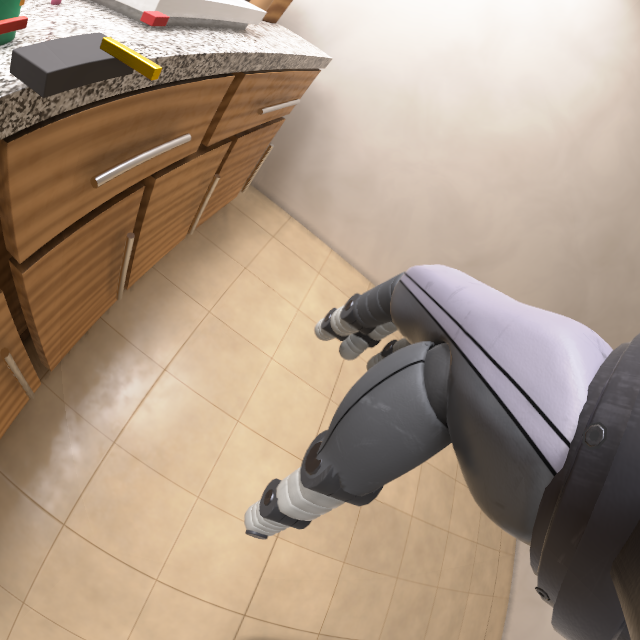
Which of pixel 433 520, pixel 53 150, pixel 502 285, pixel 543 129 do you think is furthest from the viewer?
pixel 502 285

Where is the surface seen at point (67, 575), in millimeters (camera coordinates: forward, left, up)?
(545, 723, -731)

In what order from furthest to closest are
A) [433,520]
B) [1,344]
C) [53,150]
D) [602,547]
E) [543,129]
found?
[433,520] > [543,129] > [1,344] > [53,150] > [602,547]

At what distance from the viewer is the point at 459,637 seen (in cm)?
108.7

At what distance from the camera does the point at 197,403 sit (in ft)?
3.556

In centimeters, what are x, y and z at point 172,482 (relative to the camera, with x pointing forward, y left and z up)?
(89.7, 47.0, -51.8)

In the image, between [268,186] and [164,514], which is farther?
[268,186]

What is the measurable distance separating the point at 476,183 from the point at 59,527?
2164 millimetres

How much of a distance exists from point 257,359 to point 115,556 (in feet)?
2.996

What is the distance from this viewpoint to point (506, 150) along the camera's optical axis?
1.268 meters

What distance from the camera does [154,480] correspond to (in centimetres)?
86.7

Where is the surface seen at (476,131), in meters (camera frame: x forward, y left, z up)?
(1.265, -0.737, 0.887)

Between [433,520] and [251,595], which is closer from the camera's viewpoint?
[251,595]

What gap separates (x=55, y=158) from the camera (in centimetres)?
33.5

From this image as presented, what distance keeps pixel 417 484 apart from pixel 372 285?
3.946ft

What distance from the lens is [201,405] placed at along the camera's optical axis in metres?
1.089

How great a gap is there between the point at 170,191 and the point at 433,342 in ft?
3.152

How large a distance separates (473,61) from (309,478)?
65.95 inches

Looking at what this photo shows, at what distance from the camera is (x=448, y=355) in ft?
0.243

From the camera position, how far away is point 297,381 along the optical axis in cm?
138.1

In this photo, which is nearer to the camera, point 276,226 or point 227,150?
point 227,150

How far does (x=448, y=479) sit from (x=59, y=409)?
1853 millimetres

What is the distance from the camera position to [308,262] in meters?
1.799
